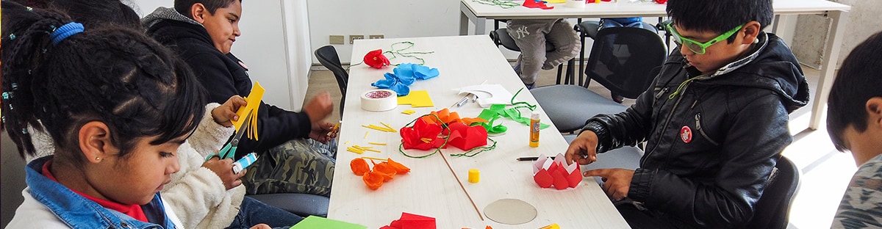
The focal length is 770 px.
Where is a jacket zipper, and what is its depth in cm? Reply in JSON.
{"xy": [665, 125], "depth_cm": 159.5}
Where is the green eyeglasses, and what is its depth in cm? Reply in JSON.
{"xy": [700, 45], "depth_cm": 147.5}
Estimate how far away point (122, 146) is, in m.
1.106
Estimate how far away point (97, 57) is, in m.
1.059
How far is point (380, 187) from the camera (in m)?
1.464
